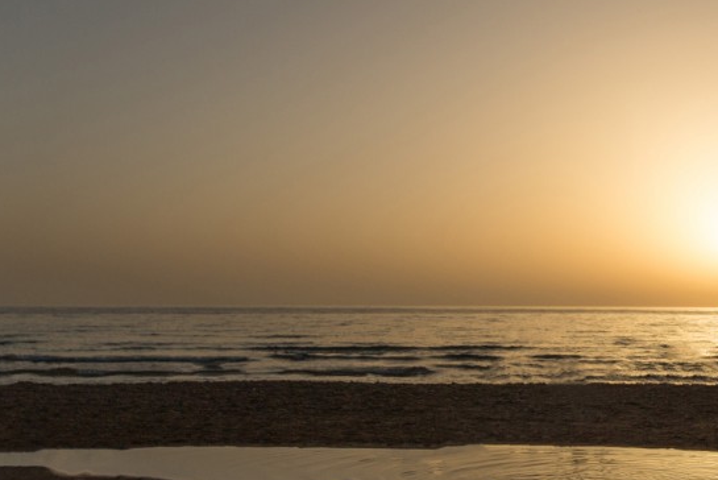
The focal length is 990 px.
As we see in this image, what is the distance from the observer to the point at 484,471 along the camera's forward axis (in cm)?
1793

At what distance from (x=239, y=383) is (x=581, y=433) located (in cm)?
1490

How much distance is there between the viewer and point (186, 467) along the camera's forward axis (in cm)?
1856

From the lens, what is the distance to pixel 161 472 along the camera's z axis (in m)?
17.9

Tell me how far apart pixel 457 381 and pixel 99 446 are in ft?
72.6

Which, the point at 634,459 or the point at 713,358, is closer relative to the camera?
the point at 634,459

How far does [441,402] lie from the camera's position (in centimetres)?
2872

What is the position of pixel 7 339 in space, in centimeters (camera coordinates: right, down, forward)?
(-2702, 756, 7774)

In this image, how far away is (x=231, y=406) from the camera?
27.7 m

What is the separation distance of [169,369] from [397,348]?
2427 cm

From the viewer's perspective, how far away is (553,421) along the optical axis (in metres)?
24.7

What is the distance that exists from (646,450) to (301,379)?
22.0 m

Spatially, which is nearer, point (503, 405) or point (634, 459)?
point (634, 459)

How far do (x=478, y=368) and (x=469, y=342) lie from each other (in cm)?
2875

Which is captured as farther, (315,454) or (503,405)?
(503,405)

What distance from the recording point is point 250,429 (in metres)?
23.6

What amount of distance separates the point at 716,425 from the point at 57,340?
6146 centimetres

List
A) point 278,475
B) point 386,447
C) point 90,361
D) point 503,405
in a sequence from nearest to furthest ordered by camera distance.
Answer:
point 278,475 → point 386,447 → point 503,405 → point 90,361

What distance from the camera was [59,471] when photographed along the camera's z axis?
697 inches

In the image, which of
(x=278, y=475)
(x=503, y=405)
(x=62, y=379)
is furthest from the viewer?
(x=62, y=379)

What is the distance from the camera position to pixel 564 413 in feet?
85.7

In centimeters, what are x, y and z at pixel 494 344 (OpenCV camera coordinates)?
(1019, 780, 7429)

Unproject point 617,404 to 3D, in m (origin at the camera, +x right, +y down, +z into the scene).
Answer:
(7.27, 4.60, 27.92)
